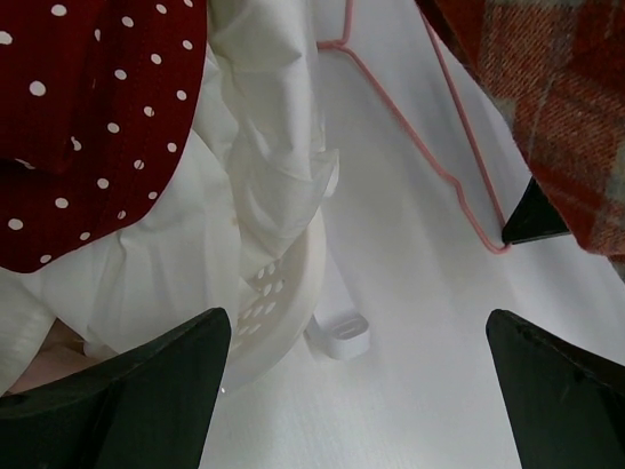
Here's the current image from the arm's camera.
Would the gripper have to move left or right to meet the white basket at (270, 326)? left
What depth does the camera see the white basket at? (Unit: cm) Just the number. 17.9
